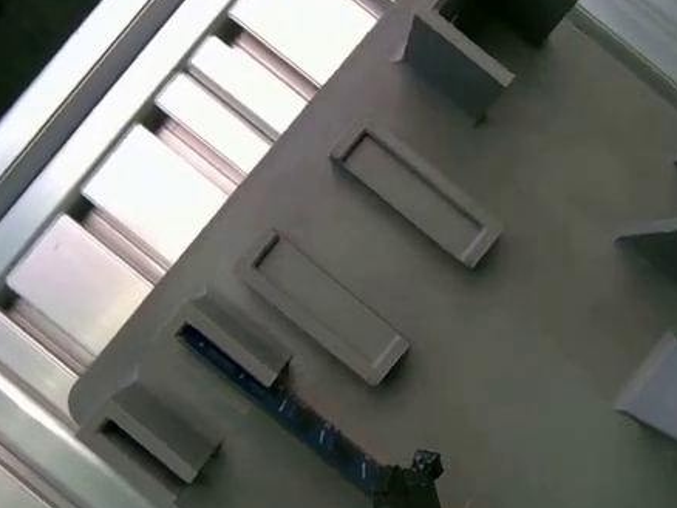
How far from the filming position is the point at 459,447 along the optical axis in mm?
202

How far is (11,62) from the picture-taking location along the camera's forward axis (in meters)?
1.057

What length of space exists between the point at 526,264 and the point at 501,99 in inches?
2.21

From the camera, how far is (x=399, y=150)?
191 millimetres

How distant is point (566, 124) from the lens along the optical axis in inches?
7.94

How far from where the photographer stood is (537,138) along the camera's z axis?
0.202 m

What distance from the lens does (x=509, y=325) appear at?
0.202m

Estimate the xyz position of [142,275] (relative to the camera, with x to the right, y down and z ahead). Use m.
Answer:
(-0.066, 0.007, 0.212)

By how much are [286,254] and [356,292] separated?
27 mm

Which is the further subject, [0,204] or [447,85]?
[0,204]

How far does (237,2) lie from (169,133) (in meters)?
0.051

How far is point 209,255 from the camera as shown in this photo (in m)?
0.204

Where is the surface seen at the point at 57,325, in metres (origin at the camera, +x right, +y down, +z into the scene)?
(-0.095, 0.024, 0.212)

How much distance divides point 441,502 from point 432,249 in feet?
0.273

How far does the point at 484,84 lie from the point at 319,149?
2.34 inches

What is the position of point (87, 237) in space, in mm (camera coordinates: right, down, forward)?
(-85, -6, 211)

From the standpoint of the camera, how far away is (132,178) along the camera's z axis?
211 millimetres

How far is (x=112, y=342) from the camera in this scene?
0.675 ft

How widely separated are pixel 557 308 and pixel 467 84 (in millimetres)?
80
